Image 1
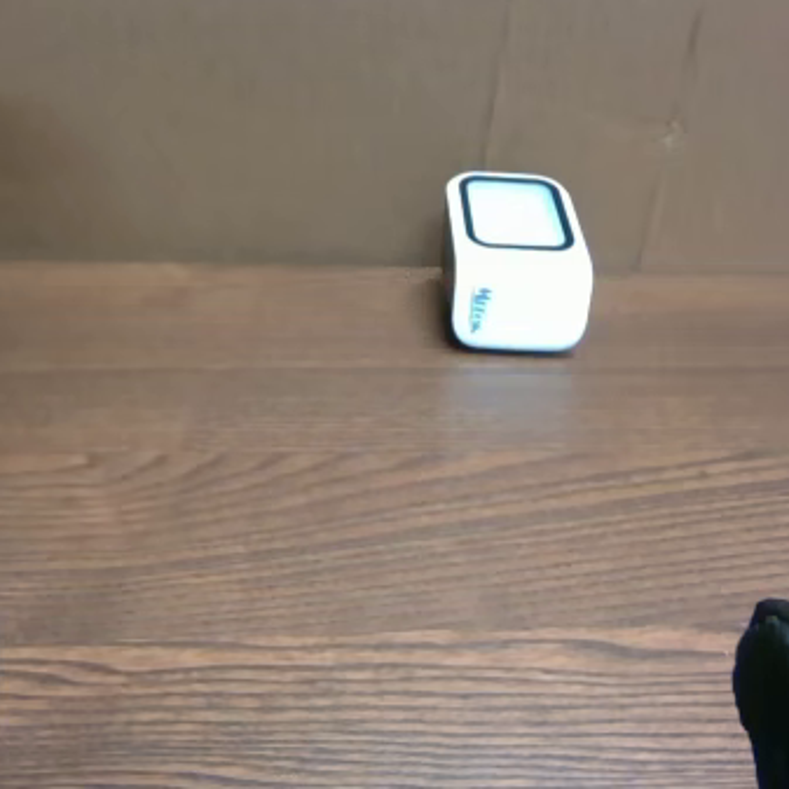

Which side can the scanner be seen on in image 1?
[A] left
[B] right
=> B
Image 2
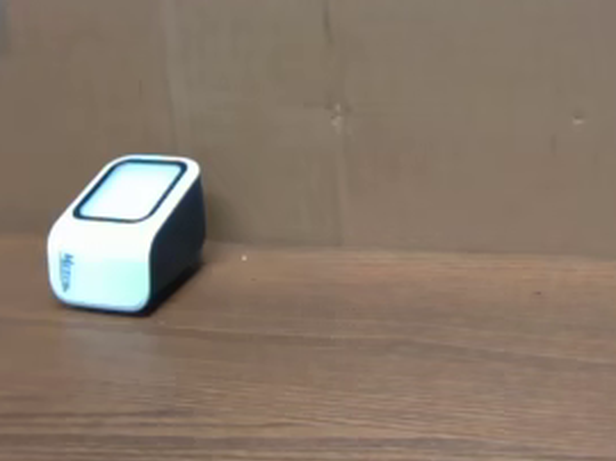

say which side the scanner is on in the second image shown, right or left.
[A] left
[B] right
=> A
